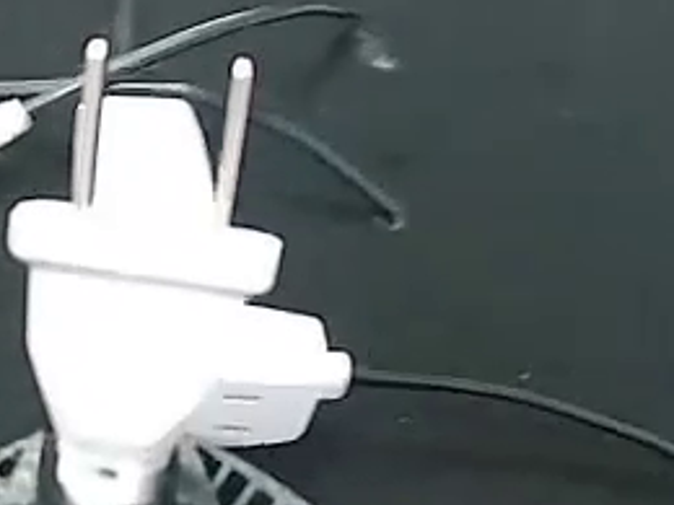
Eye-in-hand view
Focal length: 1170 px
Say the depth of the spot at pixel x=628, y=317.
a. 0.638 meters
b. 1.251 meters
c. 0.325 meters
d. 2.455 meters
c. 0.325 meters
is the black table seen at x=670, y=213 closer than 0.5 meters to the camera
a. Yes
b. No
a. Yes
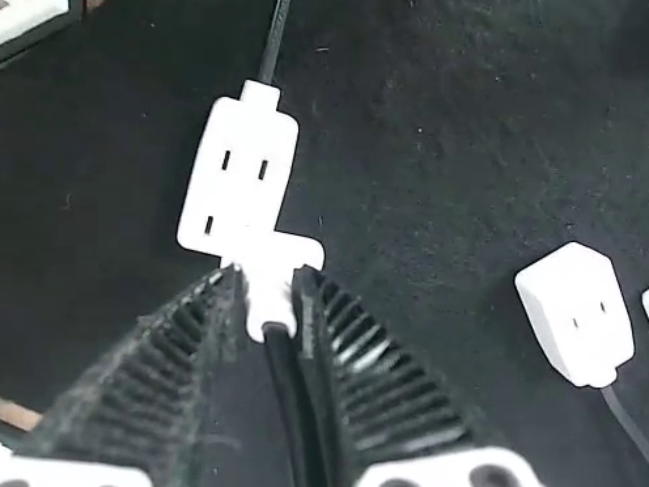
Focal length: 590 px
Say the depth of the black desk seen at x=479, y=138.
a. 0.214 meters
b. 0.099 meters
a. 0.214 meters
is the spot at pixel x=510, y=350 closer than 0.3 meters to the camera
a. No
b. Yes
b. Yes
